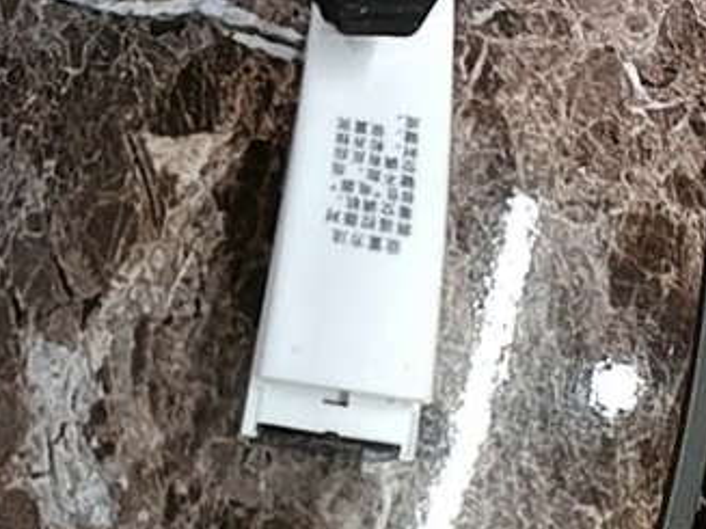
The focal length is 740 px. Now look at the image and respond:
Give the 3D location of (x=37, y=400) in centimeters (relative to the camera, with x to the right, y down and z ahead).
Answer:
(-6.0, 2.7, 13.3)

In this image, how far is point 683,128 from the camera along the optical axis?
18.1 cm

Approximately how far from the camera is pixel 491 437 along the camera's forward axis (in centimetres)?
14.8

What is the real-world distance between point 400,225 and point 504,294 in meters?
0.042

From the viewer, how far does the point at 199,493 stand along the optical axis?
13.4 cm

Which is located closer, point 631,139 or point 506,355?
point 506,355

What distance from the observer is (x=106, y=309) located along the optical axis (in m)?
0.140

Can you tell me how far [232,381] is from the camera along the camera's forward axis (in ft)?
0.464

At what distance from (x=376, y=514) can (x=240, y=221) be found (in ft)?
0.214

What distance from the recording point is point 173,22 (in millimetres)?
162

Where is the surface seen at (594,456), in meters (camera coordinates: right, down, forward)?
(0.053, 0.041, 0.151)

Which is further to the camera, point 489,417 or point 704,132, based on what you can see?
point 704,132

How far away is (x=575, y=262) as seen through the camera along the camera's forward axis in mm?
163

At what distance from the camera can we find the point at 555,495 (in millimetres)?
147

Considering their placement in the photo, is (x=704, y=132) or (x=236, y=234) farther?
(x=704, y=132)

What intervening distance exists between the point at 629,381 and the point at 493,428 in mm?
35

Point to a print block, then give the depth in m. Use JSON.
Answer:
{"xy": [372, 182], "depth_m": 0.128}

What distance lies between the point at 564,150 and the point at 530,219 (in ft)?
0.069
